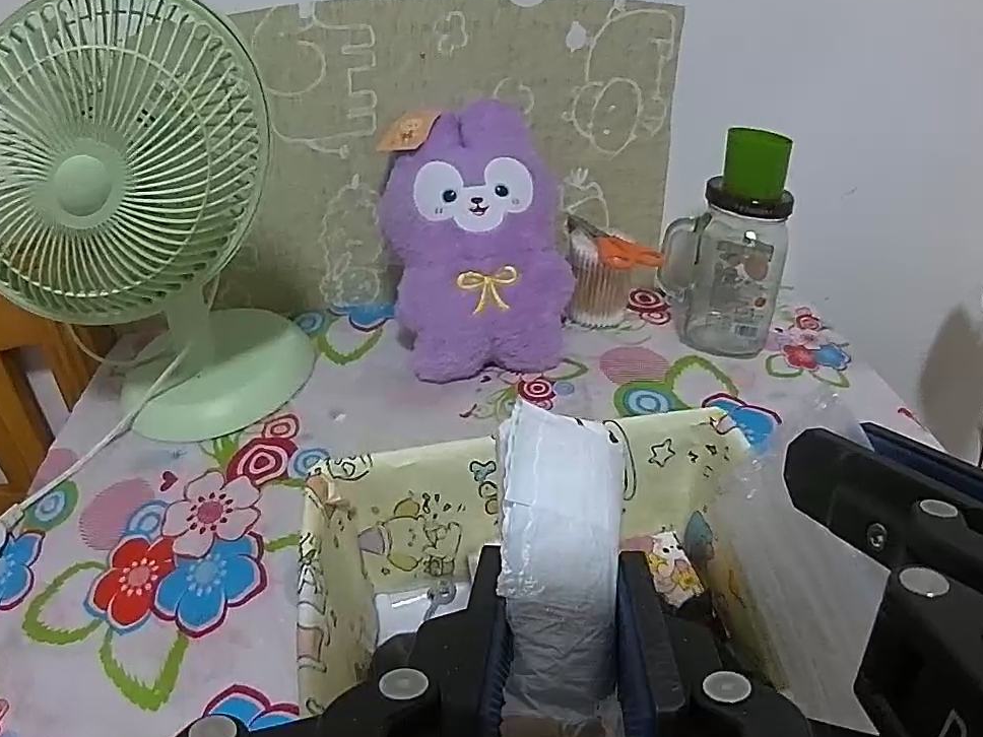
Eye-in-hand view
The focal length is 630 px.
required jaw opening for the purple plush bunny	0.119 meters
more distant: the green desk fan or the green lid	the green lid
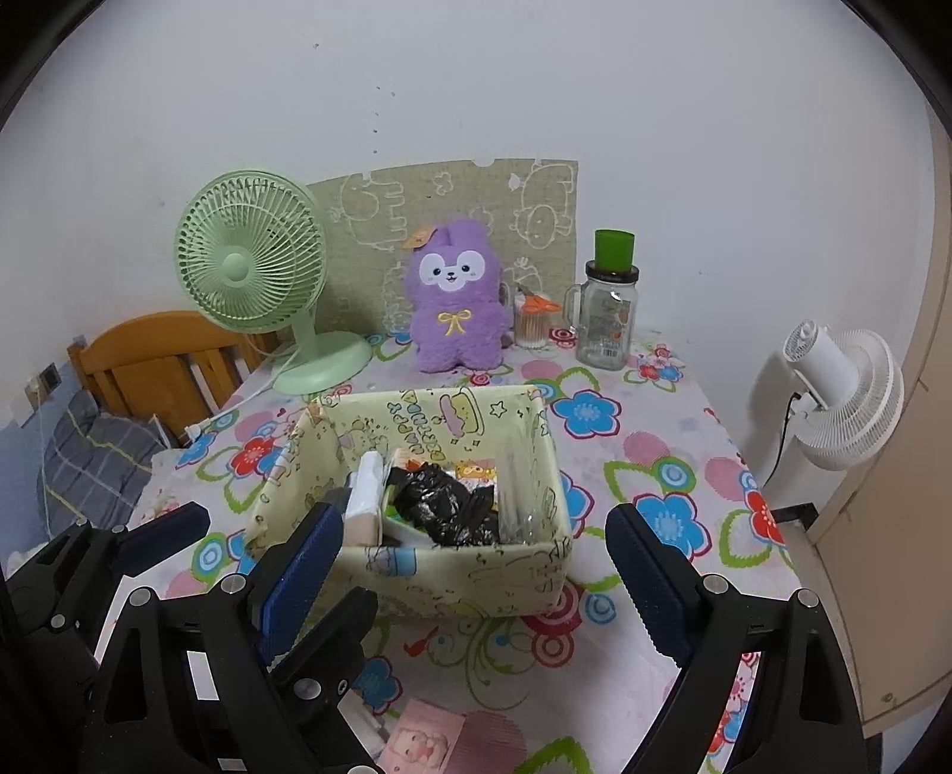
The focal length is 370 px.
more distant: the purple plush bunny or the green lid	the purple plush bunny
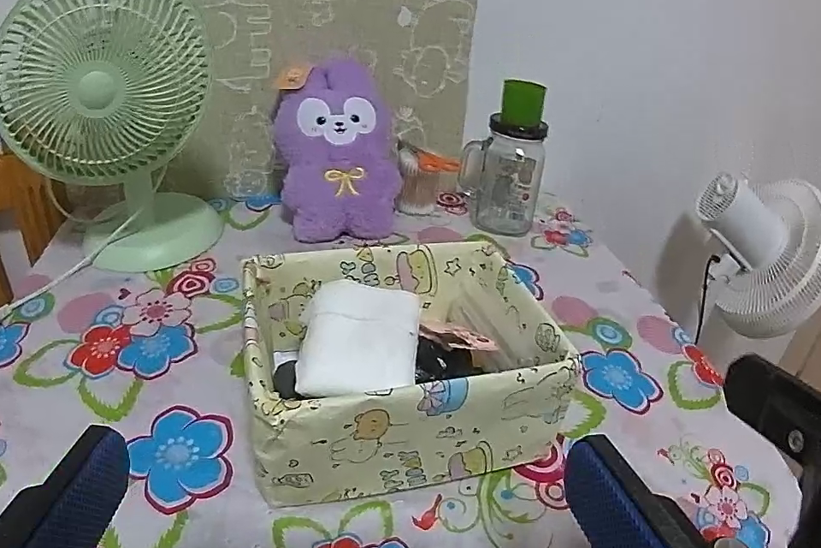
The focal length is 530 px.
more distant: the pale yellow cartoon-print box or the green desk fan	the green desk fan
